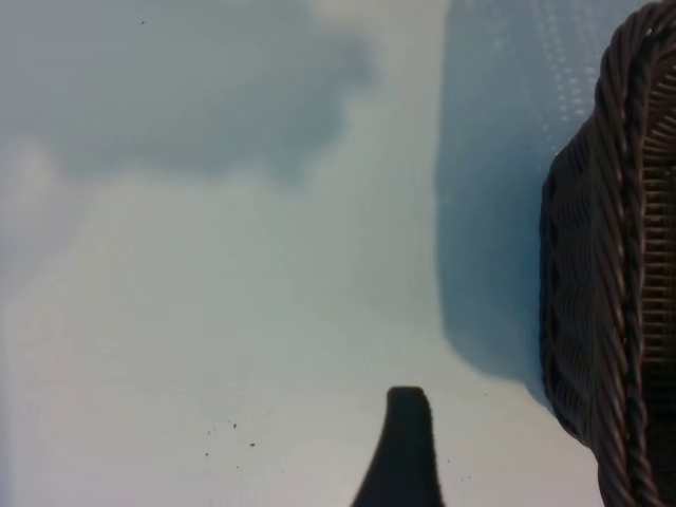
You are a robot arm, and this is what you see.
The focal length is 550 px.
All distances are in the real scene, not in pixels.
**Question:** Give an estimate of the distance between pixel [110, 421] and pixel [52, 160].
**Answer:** Best guess: 131 millimeters.

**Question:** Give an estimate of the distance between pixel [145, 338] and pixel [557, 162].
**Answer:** Best guess: 234 millimeters.

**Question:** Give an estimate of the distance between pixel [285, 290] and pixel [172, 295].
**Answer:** Best guess: 57 millimeters.

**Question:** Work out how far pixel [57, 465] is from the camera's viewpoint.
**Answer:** I'd estimate 265 millimeters.

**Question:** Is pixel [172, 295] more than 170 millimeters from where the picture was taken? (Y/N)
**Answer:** Y

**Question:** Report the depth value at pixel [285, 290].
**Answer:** Depth: 285 millimeters.

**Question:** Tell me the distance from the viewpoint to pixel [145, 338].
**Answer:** Depth: 272 millimeters.

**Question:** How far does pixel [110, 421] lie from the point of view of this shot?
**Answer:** Estimated at 268 millimeters.

